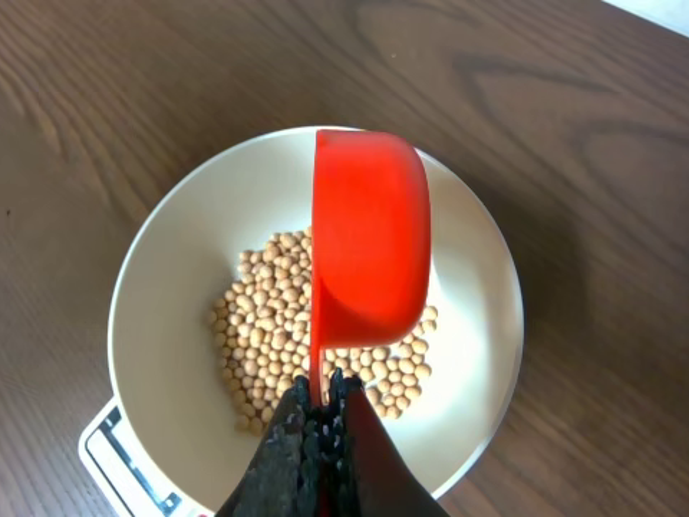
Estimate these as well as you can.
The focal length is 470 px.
> distance from camera to the point at (x=394, y=352)? A rough figure will do. Tell me briefly.
Estimated at 24cm.
> Estimate depth: the point at (x=254, y=75). A rough figure will do. Tell me briefly.
Around 36cm.
> Of the point at (x=286, y=461) and the point at (x=404, y=56), which one is farther from the camera? Answer in a sentence.
It would be the point at (x=404, y=56).
> At what distance from the camera does the point at (x=55, y=227) appear? A rough figure will do. Tell me briefly.
Somewhere near 33cm.
